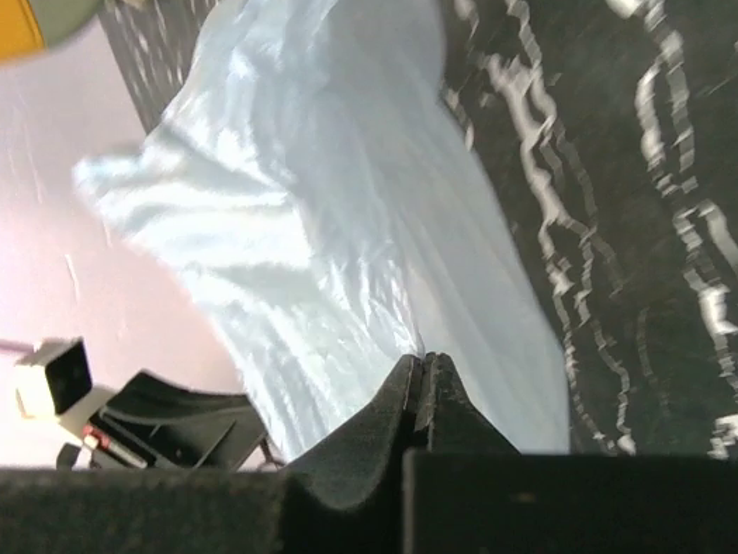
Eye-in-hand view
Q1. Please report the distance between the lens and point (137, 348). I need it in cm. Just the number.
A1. 88.9

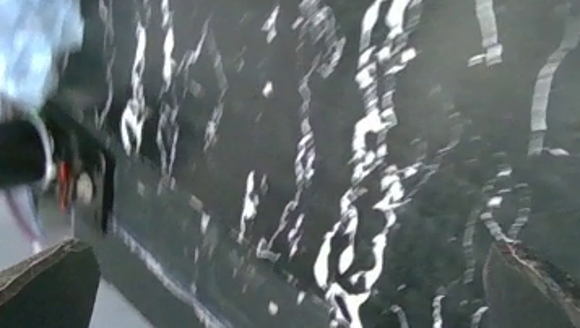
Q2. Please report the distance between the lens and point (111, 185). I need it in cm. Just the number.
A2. 54.1

